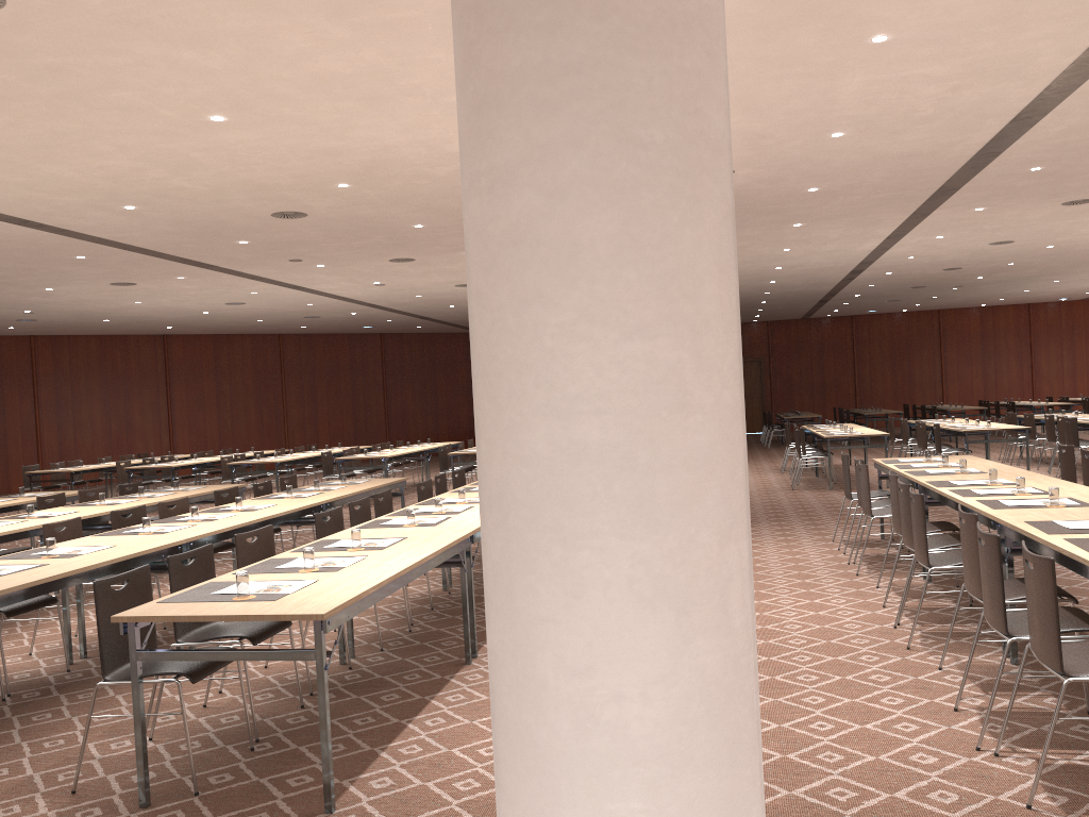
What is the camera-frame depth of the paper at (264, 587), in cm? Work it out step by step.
Edges: (213, 592), (315, 581)
Real size across the line of sight ≈ 47.6 cm
Size in pixels = √((315 − 213)² + (592 − 581)²) = 103 px
Focal length ≈ 940 px
Depth = focal length × real size / size in pixels = 940 × 47.6 / 103 = 434.4 cm
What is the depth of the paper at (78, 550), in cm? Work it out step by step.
Edges: (34, 552), (104, 549)
Real size across the line of sight ≈ 44.9 cm
Size in pixels = √((104 − 34)² + (552 − 549)²) = 70 px
Depth = focal length × real size / size in pixels = 940 × 44.9 / 70 = 602.9 cm
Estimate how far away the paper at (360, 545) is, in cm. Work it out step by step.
Edges: (324, 545), (396, 543)
Real size across the line of sight ≈ 42.9 cm
Size in pixels = √((396 − 324)² + (545 − 543)²) = 72 px
Depth = focal length × real size / size in pixels = 940 × 42.9 / 72 = 560.1 cm
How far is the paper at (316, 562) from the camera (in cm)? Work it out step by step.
Edges: (276, 566), (366, 557)
Real size across the line of sight ≈ 47.9 cm
Size in pixels = √((366 − 276)² + (566 − 557)²) = 90 px
Depth = focal length × real size / size in pixels = 940 × 47.9 / 90 = 500.3 cm
